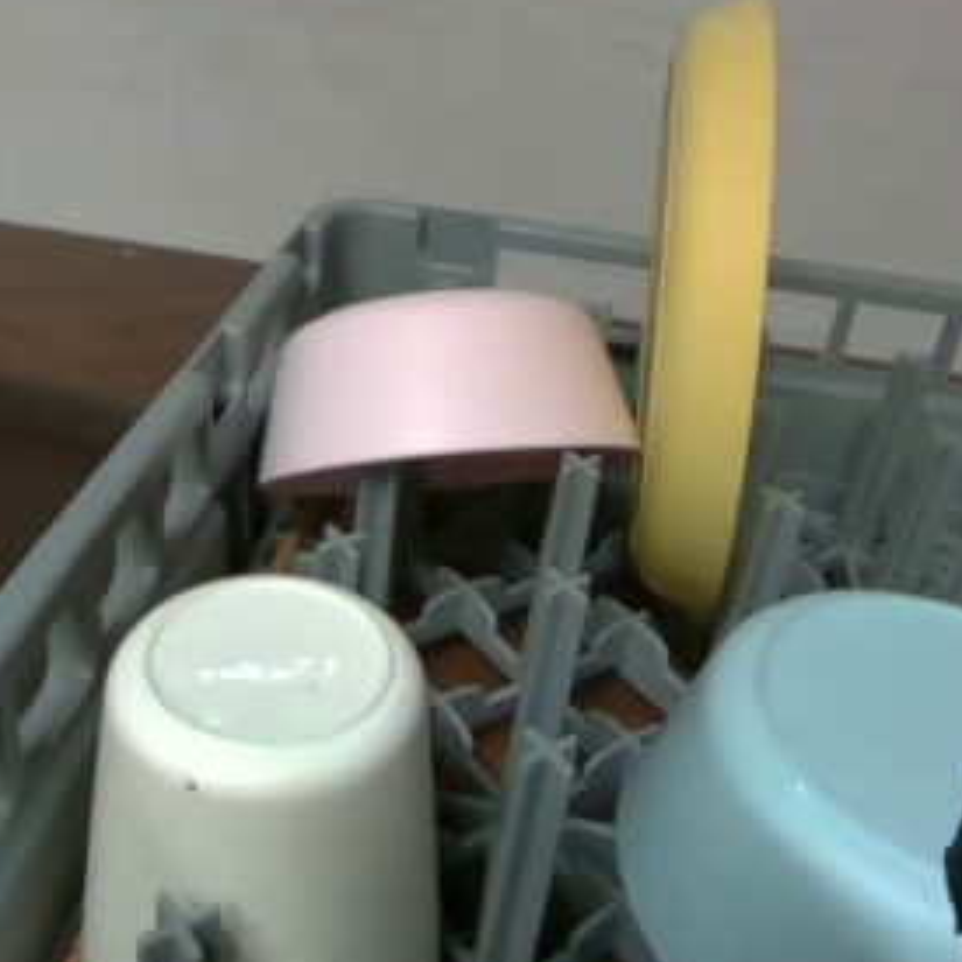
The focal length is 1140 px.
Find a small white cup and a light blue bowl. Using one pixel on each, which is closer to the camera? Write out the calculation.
Small white cup: at (260, 774), depth ≈ 18.4 cm
Light blue bowl: at (795, 792), depth ≈ 20.5 cm
Comparison: 18.4 < 20.5
Closer to the camera: small white cup
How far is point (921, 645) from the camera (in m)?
0.24
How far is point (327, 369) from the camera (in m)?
0.32
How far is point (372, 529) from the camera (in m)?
0.31
